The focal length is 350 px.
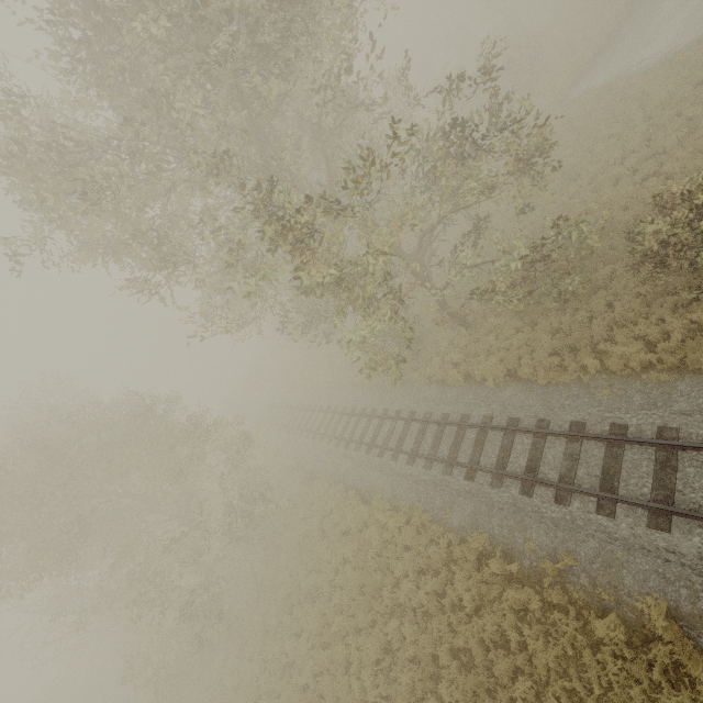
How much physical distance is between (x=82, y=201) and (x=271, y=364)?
1376 inches

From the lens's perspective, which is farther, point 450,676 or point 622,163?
point 622,163

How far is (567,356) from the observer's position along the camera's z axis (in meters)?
12.5

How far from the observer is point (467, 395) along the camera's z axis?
1470 cm

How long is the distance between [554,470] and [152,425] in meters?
17.7

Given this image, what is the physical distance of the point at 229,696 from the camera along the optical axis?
1600 cm

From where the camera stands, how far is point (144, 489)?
55.9 ft

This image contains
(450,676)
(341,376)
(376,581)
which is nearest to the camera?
(450,676)

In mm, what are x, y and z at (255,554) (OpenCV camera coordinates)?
(-5875, 12387, 21484)

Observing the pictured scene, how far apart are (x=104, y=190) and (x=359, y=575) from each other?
606 inches

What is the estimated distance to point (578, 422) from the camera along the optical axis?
34.1 ft

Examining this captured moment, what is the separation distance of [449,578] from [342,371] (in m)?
16.0

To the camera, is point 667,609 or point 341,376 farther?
point 341,376

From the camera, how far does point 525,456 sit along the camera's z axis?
36.5 ft

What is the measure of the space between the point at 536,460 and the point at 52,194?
51.1ft

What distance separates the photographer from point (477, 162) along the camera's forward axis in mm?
11062

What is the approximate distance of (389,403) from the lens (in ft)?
60.8

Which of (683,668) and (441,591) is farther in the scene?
(441,591)

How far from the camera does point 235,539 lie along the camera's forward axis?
1936 centimetres

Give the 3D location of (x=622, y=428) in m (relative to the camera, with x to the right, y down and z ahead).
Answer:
(7.26, 2.08, 9.42)

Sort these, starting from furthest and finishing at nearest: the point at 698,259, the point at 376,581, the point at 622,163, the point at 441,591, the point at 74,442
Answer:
1. the point at 74,442
2. the point at 622,163
3. the point at 376,581
4. the point at 441,591
5. the point at 698,259

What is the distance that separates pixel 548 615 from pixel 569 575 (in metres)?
1.25
